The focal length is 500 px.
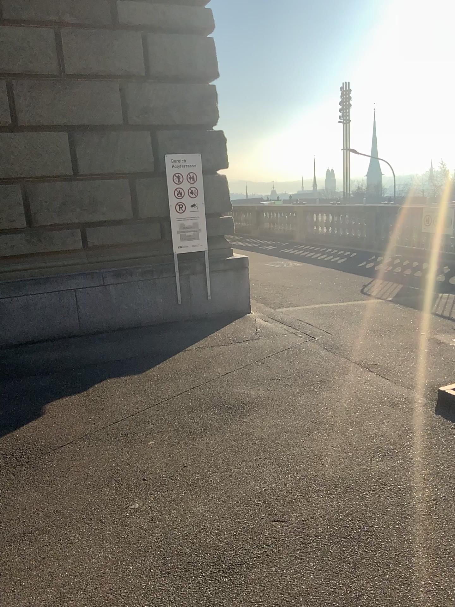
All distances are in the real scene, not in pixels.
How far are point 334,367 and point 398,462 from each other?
1566 millimetres

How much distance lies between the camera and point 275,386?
13.2ft

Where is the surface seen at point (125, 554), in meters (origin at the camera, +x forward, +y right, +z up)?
(2.19, -0.44, -1.12)

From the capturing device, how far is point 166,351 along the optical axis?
4996 millimetres

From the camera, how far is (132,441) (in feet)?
10.5

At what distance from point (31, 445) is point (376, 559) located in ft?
7.09

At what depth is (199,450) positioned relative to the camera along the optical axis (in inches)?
121

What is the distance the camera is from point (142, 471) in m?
2.85

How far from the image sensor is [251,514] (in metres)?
2.44

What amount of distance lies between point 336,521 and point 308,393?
154cm

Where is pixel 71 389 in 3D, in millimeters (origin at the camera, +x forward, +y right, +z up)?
(4160, -1284, -760)

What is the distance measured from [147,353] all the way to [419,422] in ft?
8.82

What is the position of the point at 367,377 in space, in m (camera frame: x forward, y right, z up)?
(4.11, 1.15, -0.65)

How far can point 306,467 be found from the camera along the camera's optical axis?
283 centimetres

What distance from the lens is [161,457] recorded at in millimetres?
2998

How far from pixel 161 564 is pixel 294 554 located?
0.56 meters

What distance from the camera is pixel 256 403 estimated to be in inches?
147

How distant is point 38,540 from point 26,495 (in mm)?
406
